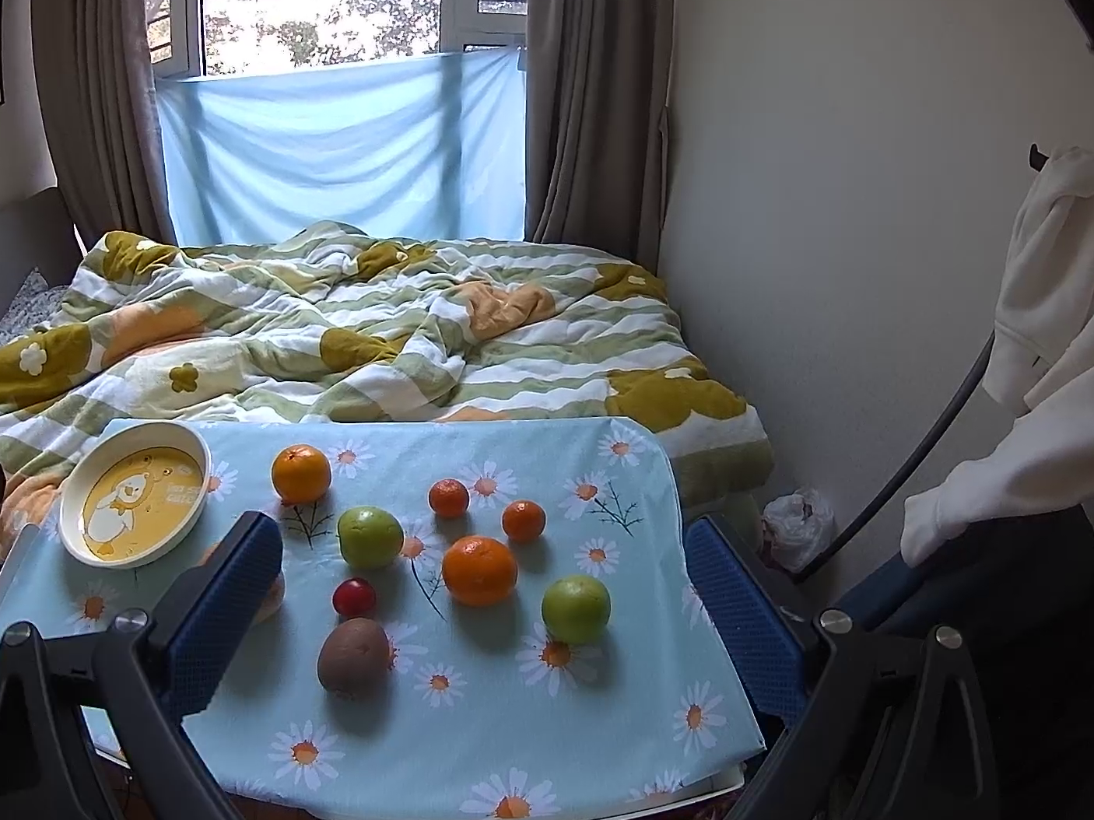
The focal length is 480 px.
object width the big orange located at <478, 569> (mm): 57
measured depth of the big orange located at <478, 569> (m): 0.337
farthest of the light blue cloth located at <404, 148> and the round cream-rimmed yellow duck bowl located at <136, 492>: light blue cloth
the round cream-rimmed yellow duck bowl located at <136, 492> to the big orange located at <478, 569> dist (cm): 38.0
